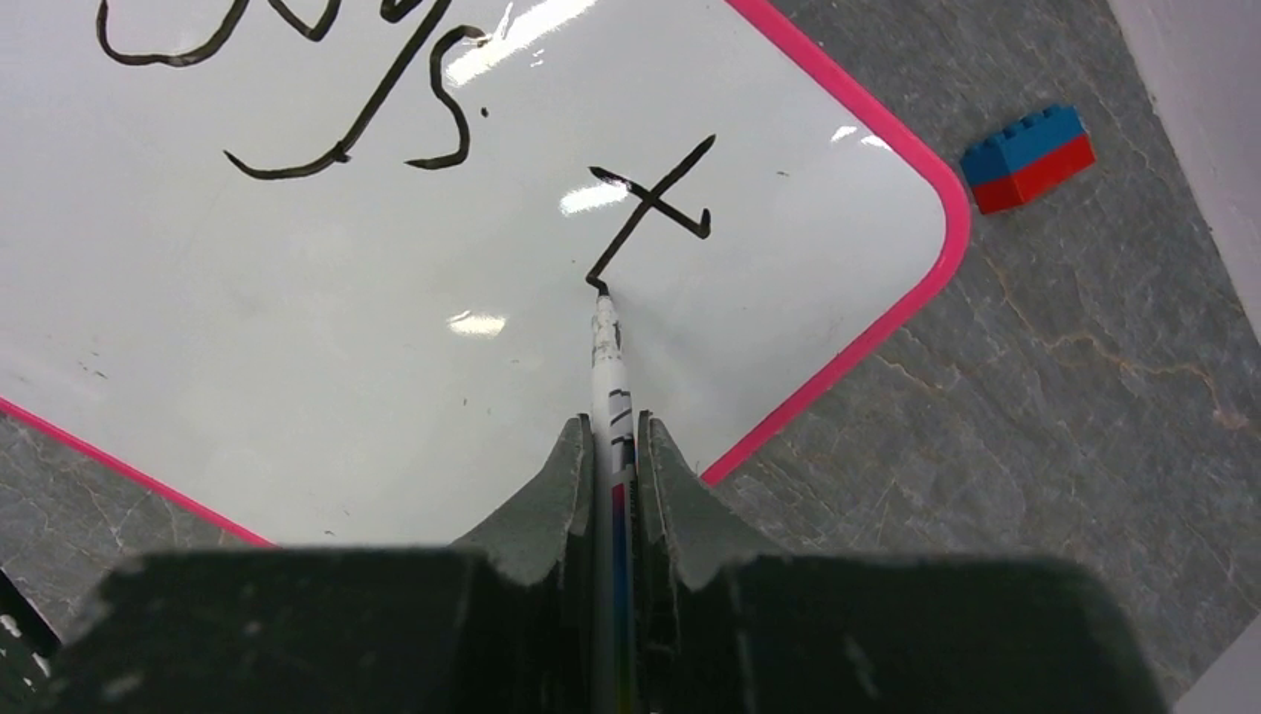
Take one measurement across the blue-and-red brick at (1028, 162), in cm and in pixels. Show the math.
True size ≈ 4.5 cm
Edges: (1009, 127), (1045, 192)
Size in the image = sqrt((1045 - 1009)^2 + (192 - 127)^2) = 74 px
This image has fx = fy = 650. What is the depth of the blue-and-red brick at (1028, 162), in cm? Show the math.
Depth = focal length * true size / size in the image = 650 * 4.5 / 74 = 39.5 cm
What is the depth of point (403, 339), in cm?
20.8
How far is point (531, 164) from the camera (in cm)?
17.3
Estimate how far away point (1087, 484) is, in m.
0.43
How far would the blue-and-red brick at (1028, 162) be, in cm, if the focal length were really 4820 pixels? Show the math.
Depth = focal length * true size / size in the image = 4820 * 4.5 / 74 = 293.1 cm
